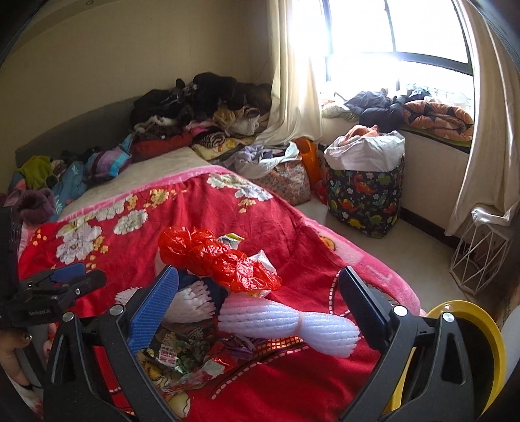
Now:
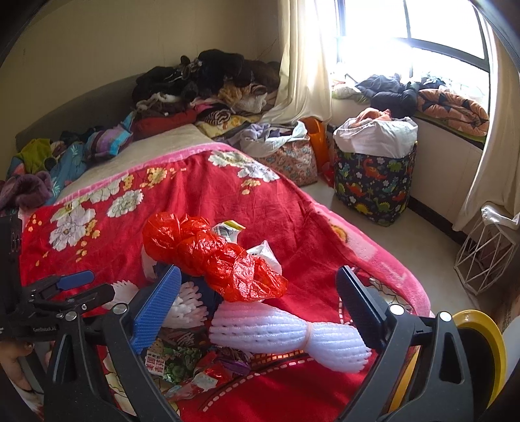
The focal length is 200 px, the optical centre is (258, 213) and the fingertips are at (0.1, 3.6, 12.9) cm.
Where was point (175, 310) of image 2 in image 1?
[188, 303]
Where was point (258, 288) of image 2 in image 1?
[257, 282]
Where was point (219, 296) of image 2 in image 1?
[225, 291]
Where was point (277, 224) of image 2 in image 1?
[271, 237]
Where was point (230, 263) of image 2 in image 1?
[233, 265]
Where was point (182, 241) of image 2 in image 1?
[193, 247]
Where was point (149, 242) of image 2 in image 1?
[164, 250]
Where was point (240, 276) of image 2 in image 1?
[242, 273]
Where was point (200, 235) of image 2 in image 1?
[208, 243]
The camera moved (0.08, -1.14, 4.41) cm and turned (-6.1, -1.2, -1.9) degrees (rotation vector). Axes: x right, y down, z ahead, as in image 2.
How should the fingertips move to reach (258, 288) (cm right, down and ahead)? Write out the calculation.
In image 1: (257, 282)
Lens distortion: small
Corrected for the turn = (257, 282) rotated by (6.1, 1.2, 1.9) degrees = (259, 259)
Disparity in y = 259 - 288 = -29 px
Pixels from centre = 259 - 213 = 46 px
Depth = (focal length × move down - pixels from centre × move ahead) / disparity = (200 × (-1.14) - 46 × 4.41) / (-29) = (-228 - 202.86) / (-29) = -430.86 / (-29) = 14.9 cm
Right of the camera ≈ 0.0 cm
Down from the camera ≈ 5.9 cm
From the fingertips = (right, down, depth) - fingertips = (0.0, 5.9, 14.9) - (0.1, 3.6, 12.9) = (-0.1, 2.3, 2.0) cm
Between the fingers? no
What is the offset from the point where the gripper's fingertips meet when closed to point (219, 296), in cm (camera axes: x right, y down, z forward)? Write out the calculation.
In image 1: (225, 291)
Lens distortion: small
Corrected for the turn = (225, 291) rotated by (6.1, 1.2, 1.9) degrees = (228, 266)
Disparity in y = 266 - 296 = -30 px
Pixels from centre = 266 - 213 = 53 px
Depth = (focal length × move down - pixels from centre × move ahead) / disparity = (200 × (-1.14) - 53 × 4.41) / (-30) = (-228 - 233.73) / (-30) = -461.73 / (-30) = 15.4 cm
Right of the camera ≈ -3.3 cm
Down from the camera ≈ 6.9 cm
From the fingertips = (right, down, depth) - fingertips = (-3.3, 6.9, 15.4) - (0.1, 3.6, 12.9) = (-3.4, 3.3, 2.5) cm
Between the fingers? no
